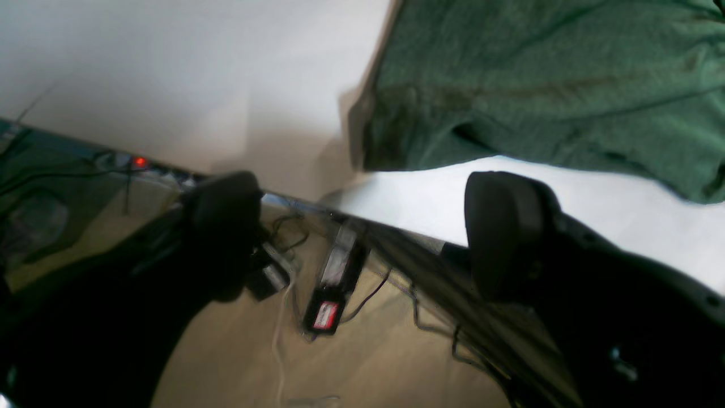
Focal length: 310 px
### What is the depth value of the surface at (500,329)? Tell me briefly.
The camera is separated from the surface at (500,329) by 34.3 centimetres.

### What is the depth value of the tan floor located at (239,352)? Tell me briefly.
The camera is separated from the tan floor located at (239,352) by 92.2 centimetres.

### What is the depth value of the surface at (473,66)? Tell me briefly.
The camera is separated from the surface at (473,66) by 13.9 centimetres.

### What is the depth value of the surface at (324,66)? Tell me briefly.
The camera is separated from the surface at (324,66) by 11.4 centimetres.

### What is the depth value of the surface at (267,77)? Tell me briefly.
The camera is separated from the surface at (267,77) by 10.8 centimetres.

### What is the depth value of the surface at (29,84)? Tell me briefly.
The camera is separated from the surface at (29,84) by 8.4 centimetres.

